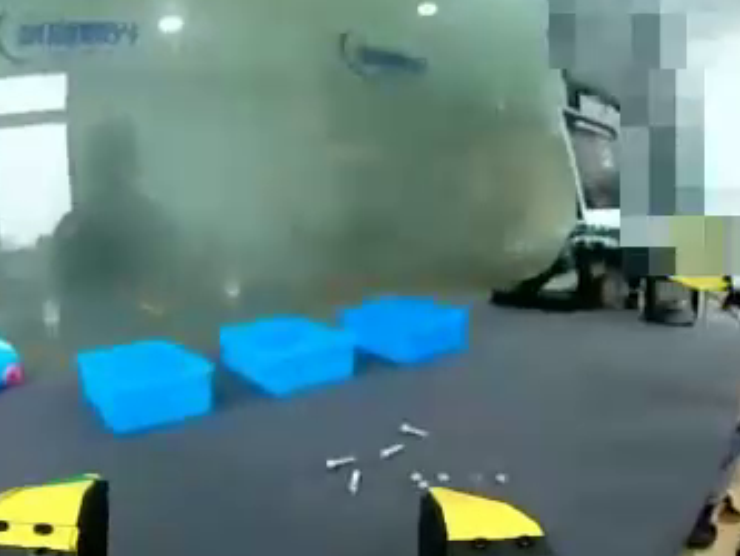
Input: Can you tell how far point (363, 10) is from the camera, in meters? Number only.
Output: 0.892
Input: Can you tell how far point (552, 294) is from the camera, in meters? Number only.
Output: 0.891
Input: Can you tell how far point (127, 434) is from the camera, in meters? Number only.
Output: 0.391
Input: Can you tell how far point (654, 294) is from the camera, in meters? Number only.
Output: 0.761
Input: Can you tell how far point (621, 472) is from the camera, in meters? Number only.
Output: 0.309
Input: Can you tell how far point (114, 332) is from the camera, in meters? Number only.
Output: 0.648
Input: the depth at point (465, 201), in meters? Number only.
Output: 1.111
